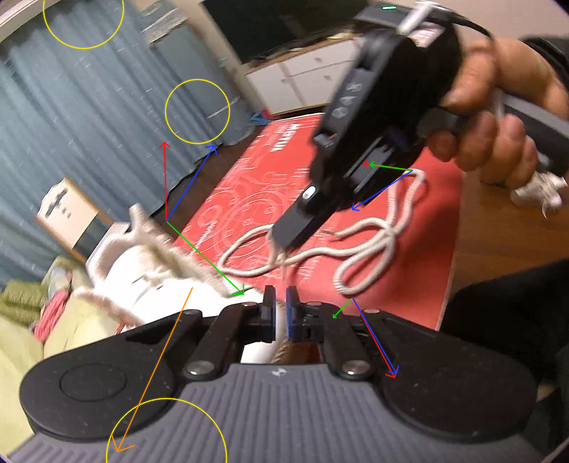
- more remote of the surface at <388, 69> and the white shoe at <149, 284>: the white shoe at <149, 284>
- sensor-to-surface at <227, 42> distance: 186.0 centimetres
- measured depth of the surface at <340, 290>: 22.8 centimetres
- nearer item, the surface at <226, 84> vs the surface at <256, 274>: the surface at <256, 274>
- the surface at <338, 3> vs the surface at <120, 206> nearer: the surface at <338, 3>
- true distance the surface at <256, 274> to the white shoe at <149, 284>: 11.9 centimetres
